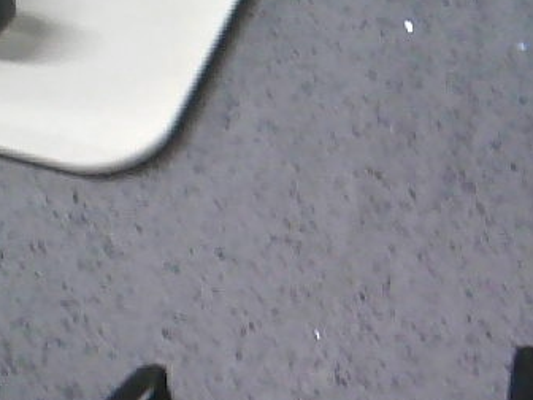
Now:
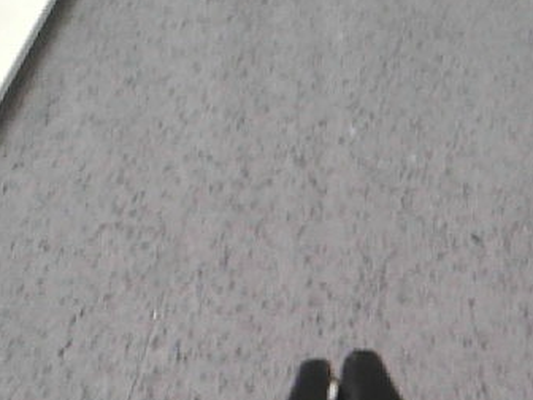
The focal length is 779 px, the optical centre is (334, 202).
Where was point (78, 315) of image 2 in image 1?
[248, 327]
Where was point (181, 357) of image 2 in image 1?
[340, 381]
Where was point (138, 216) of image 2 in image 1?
[307, 231]
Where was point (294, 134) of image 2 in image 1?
[465, 154]
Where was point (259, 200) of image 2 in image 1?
[424, 225]
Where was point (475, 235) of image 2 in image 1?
out of view
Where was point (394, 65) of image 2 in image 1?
out of view
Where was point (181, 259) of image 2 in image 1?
[345, 280]
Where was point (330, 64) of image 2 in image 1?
[509, 78]
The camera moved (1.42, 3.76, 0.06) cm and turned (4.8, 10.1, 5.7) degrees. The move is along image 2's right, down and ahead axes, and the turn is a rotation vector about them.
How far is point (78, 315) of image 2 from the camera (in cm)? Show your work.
Match in image 1: (248, 327)
Lens distortion: small
Corrected for the turn = (248, 327) rotated by (-4.8, -10.1, -5.7) degrees = (119, 416)
Parallax in y = 416 − 315 = 101 px
Pixels from centre = 416 − 202 = 214 px
Depth = (focal length × move down − pixels from centre × move ahead) ÷ parallax = (779 × 3.76 − 214 × 0.06) ÷ 101 = (2929.04 − 12.84) ÷ 101 = 2916.2 ÷ 101 = 28.9 cm
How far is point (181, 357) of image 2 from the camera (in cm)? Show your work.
Match in image 1: (340, 381)
Lens distortion: small
Corrected for the turn = (340, 381) rotated by (-4.8, -10.1, -5.7) degrees = (222, 459)
Parallax in y = 459 − 357 = 102 px
Pixels from centre = 459 − 202 = 257 px
Depth = (focal length × move down − pixels from centre × move ahead) ÷ parallax = (779 × 3.76 − 257 × 0.06) ÷ 102 = (2929.04 − 15.42) ÷ 102 = 2913.62 ÷ 102 = 28.6 cm
